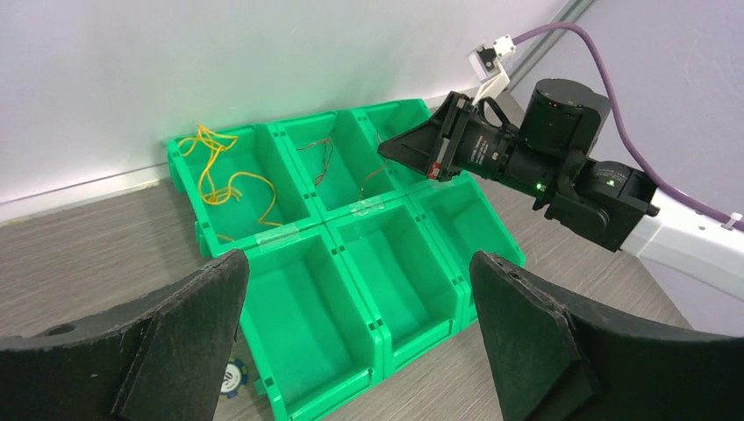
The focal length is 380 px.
Input: How far forward of the tool tip is the purple hose at (698,206), along the tool axis?
Options: 143 mm | 98 mm
Output: 143 mm
Input: What forward distance along the gripper's pointing direction separates the fingertips from the green plastic divided bin at (308,324)?
Options: 103 mm | 53 mm | 28 mm
Output: 103 mm
Input: What lateral offset separates the green plastic divided bin at (308,324) from the gripper's fingertips?
Options: 71 mm to the right | 71 mm to the left
Output: 71 mm to the left
Input: How far should you strafe to line up with the purple hose at (698,206)?
Options: 305 mm to the right | 305 mm to the left
Output: 305 mm to the right
